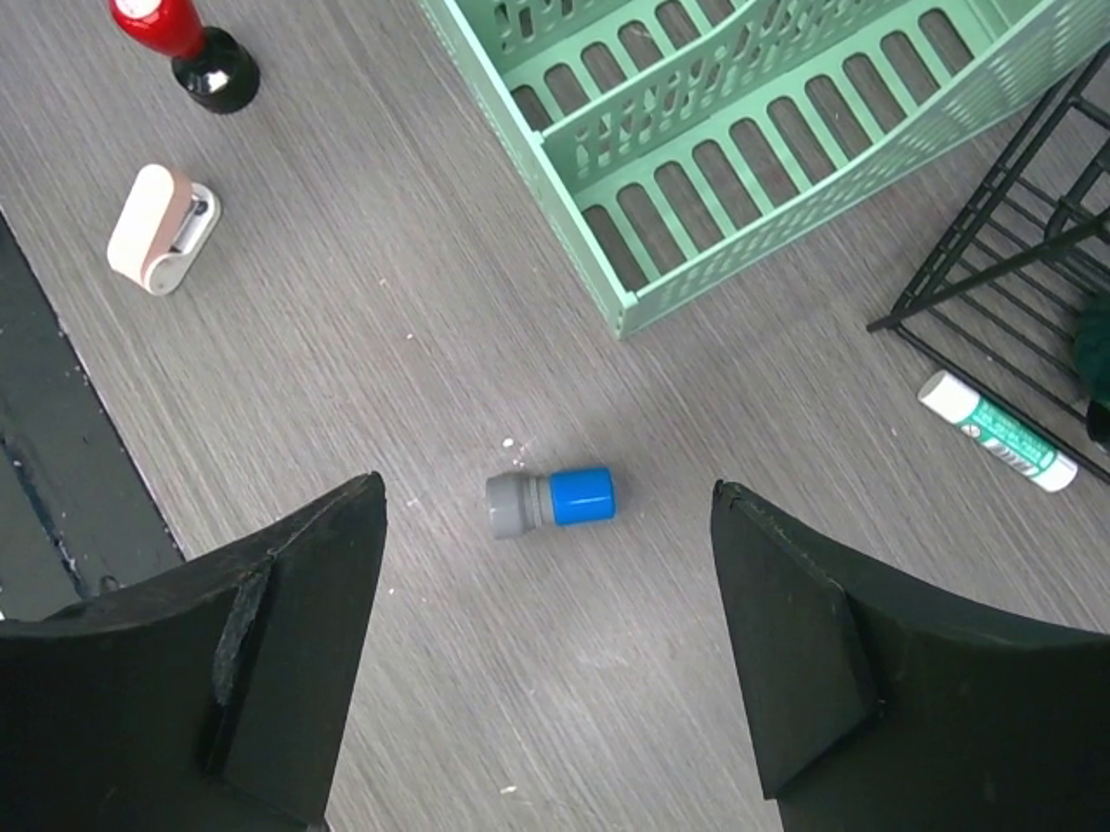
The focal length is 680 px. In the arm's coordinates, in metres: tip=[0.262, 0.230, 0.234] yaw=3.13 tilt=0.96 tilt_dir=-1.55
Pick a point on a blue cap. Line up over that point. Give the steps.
Blue cap: pixel (583, 498)
Where the gripper would land: (568, 485)
Error right in the picture ≈ 0.007 m
Error up in the picture ≈ -0.007 m
Picture right, in the arm's axes = (cos(yaw), sin(yaw)) = (cos(3.13), sin(3.13)) = (-1.000, 0.012)
Picture up, in the arm's axes = (-sin(yaw), cos(yaw)) = (-0.012, -1.000)
Move = error right · picture right + error up · picture up = 0.007 · (-1.000, 0.012) + (-0.007) · (-0.012, -1.000) = (-0.007, 0.007) m
Goal = tip + move = (0.262, 0.230) + (-0.007, 0.007) = (0.255, 0.237) m
Distance to move = √((-0.007)² + 0.007²) = 0.010 m
Already lined up (within 0.02 m)? 0.010 < 0.02, so yes
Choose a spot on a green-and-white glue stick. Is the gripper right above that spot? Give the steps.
Green-and-white glue stick: pixel (1018, 446)
Where the gripper would land: (568, 485)
Error right in the picture ≈ 0.225 m
Error up in the picture ≈ 0.021 m
Picture right, in the arm's axes = (cos(yaw), sin(yaw)) = (cos(3.13), sin(3.13)) = (-1.000, 0.012)
Picture up, in the arm's axes = (-sin(yaw), cos(yaw)) = (-0.012, -1.000)
Move = error right · picture right + error up · picture up = 0.225 · (-1.000, 0.012) + 0.021 · (-0.012, -1.000) = (-0.225, -0.018) m
Goal = tip + move = (0.262, 0.230) + (-0.225, -0.018) = (0.037, 0.212) m
Distance to move = √((-0.225)² + (-0.018)²) = 0.226 m
Lined up (within 0.02 m)? 0.226 ≥ 0.02, so no
